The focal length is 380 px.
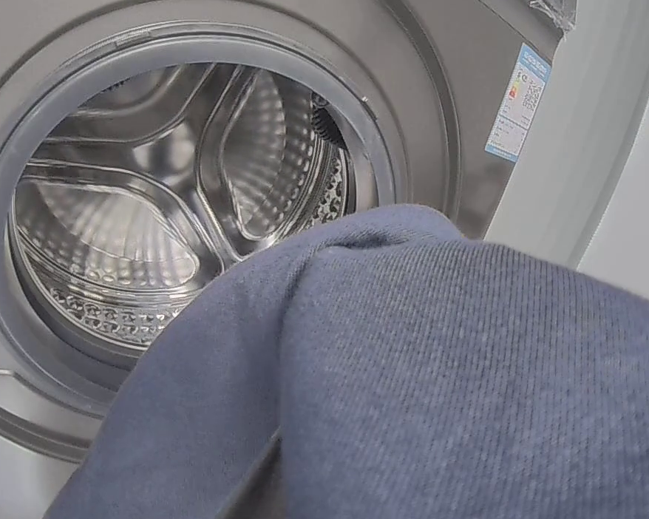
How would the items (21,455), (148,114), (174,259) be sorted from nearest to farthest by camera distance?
(21,455) < (148,114) < (174,259)

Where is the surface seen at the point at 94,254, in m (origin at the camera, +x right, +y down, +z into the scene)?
(-0.323, 0.000, 0.494)

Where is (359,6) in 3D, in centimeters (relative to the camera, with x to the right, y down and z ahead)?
(2.3, -16.9, 22.3)

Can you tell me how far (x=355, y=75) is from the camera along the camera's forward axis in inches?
9.91

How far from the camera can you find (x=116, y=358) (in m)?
0.34

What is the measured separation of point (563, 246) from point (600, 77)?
3.198 feet

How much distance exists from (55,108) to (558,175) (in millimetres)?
1964

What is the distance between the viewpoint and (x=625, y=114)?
69.23 inches

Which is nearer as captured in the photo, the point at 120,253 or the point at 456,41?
the point at 456,41

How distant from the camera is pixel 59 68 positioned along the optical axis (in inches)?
6.41

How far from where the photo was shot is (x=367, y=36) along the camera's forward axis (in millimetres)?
239

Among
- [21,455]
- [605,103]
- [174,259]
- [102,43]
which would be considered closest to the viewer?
[102,43]

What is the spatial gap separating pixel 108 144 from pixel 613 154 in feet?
8.24

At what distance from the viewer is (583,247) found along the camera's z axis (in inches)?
85.85

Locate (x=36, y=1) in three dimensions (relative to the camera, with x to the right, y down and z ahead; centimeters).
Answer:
(-15.1, -12.7, 14.1)

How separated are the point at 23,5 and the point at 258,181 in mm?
448

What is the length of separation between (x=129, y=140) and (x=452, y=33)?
402 mm

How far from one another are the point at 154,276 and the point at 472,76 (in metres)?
0.49

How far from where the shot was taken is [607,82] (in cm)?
151.5

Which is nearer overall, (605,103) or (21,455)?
(21,455)

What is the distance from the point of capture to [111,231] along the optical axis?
0.50m

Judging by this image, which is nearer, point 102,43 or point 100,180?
point 102,43

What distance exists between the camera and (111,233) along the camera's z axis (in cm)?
50.1
